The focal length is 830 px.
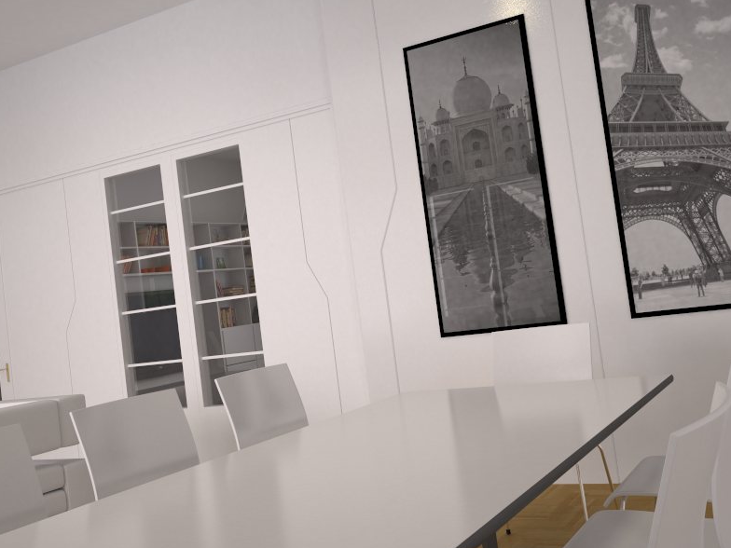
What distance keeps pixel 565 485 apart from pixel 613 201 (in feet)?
5.21

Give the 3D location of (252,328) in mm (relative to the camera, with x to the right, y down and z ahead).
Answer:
(-804, 386, 5957)

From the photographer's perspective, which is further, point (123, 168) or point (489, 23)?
point (123, 168)

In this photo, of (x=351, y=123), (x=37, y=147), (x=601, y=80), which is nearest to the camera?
(x=601, y=80)

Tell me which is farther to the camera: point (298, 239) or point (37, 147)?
point (37, 147)

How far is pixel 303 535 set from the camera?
1656 mm

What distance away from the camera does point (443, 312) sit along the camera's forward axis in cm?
493

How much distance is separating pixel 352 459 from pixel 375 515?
2.08 feet

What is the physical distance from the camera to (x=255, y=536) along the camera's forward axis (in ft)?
5.58

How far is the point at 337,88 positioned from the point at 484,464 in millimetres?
3645

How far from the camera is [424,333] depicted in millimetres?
5021

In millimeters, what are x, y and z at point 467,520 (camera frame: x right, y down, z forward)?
(196, 471, 1593)

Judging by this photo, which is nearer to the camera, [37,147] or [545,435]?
[545,435]

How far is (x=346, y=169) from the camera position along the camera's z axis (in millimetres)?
5257

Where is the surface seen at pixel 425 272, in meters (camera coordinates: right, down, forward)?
(0.37, -0.01, 5.00)

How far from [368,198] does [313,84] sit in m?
0.96

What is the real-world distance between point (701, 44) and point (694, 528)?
3448mm

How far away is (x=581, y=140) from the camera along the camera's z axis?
4.48 meters

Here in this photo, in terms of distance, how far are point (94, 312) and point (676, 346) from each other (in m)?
4.49

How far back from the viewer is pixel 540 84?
15.0 ft

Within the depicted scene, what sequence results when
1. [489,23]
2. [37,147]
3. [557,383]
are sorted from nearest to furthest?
[557,383] → [489,23] → [37,147]

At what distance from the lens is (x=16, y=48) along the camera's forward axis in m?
6.68

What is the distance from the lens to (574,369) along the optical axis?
3.64m
